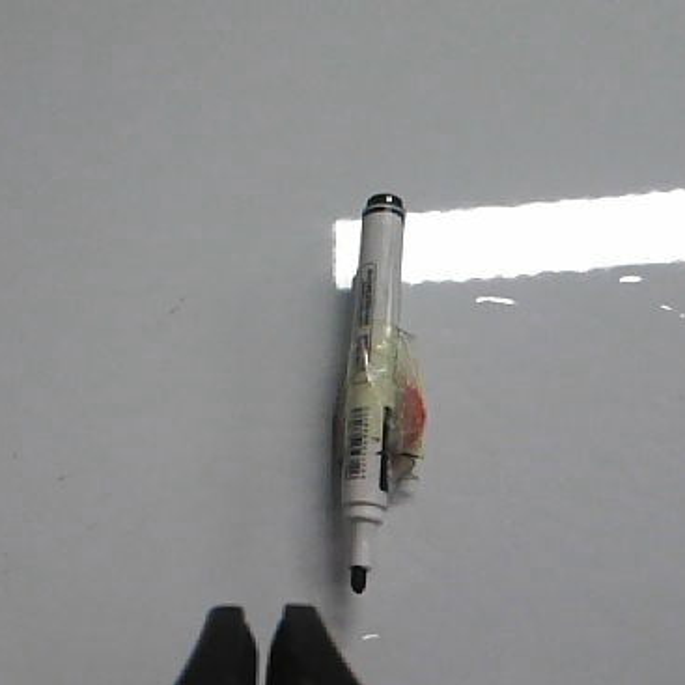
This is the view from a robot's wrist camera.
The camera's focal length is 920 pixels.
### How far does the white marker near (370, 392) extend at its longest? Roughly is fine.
13 cm

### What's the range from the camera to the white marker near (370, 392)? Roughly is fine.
29 cm

